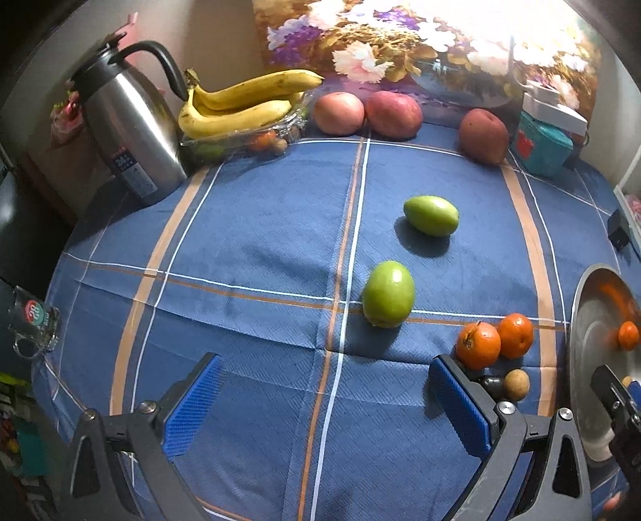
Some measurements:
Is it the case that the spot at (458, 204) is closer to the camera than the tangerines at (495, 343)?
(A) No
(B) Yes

(A)

